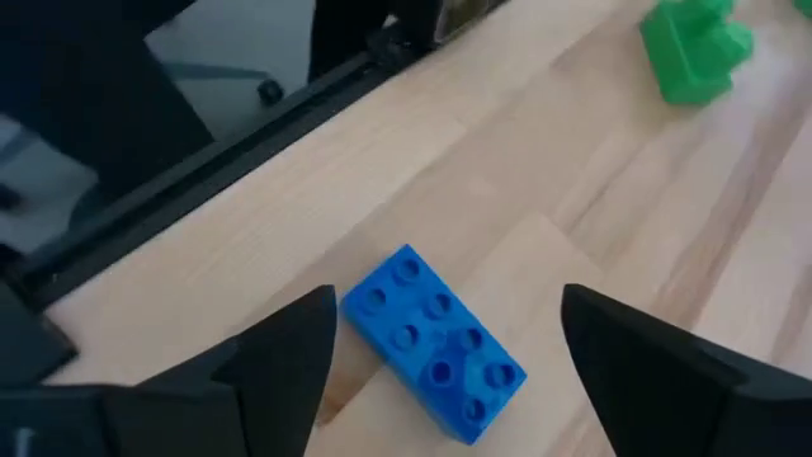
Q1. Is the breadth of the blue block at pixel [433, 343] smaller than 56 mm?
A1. Yes.

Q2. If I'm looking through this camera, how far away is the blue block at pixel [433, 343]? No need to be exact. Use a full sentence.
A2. Seen from the camera, the blue block at pixel [433, 343] lies at a depth of 138 mm.

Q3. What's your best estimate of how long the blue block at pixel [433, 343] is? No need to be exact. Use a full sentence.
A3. The span of the blue block at pixel [433, 343] along its longest direction is 62 mm.

